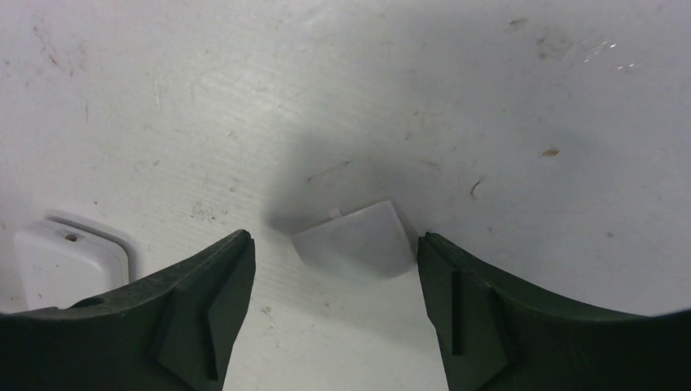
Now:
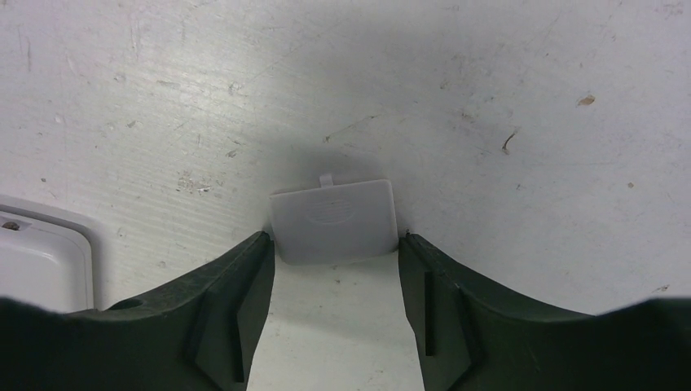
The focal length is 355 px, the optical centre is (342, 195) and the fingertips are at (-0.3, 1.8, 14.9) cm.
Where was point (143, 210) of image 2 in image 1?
[166, 231]
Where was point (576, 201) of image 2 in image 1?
[552, 247]
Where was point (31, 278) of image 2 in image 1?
[82, 280]
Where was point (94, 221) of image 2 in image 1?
[131, 237]
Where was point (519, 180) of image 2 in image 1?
[490, 224]
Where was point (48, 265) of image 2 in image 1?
[93, 270]
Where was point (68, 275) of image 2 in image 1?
[107, 280]
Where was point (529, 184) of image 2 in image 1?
[501, 228]
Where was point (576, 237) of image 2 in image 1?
[557, 282]
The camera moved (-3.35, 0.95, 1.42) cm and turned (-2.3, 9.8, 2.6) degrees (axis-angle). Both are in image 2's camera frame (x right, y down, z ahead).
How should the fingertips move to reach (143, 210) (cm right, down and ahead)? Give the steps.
Same point in image 1: (166, 231)
Lens distortion: small
With the camera's turn undone = (166, 231) rotated by (2.3, -9.8, -2.6) degrees = (85, 230)
Disparity in x = 85 - 143 = -58 px
Pixels from centre = 85 - 342 = -257 px
Depth = (focal length * move right - pixels from centre * move ahead) / disparity = (355 * (-3.35) - (-257) * 1.42) / (-58) = (-1189.25 - (-364.94)) / (-58) = -824.31 / (-58) = 14.2 cm
Right of the camera = (x - centre x) * depth / focal length = (143 - 342) * 14.2 / 355 = -8.0 cm
Down from the camera = (y - centre y) * depth / focal length = (210 - 195) * 14.2 / 355 = 0.6 cm
From the fingertips = (right, down, depth) - fingertips = (-8.0, 0.6, 14.2) - (-0.3, 1.8, 14.9) = (-7.7, -1.2, -0.7) cm
Between the fingers? no
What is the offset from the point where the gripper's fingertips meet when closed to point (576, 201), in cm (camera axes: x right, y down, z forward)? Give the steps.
Same point in image 1: (552, 247)
Lens distortion: small
With the camera's turn undone = (552, 247) rotated by (2.3, -9.8, -2.6) degrees = (478, 221)
Disparity in x = 478 - 576 = -98 px
Pixels from centre = 478 - 342 = 136 px
Depth = (focal length * move right - pixels from centre * move ahead) / disparity = (355 * (-3.35) - 136 * 1.42) / (-98) = (-1189.25 - 193.12) / (-98) = -1382.37 / (-98) = 14.1 cm
Right of the camera = (x - centre x) * depth / focal length = (576 - 342) * 14.1 / 355 = 9.3 cm
Down from the camera = (y - centre y) * depth / focal length = (201 - 195) * 14.1 / 355 = 0.2 cm
From the fingertips = (right, down, depth) - fingertips = (9.3, 0.2, 14.1) - (-0.3, 1.8, 14.9) = (9.6, -1.6, -0.8) cm
Between the fingers? no
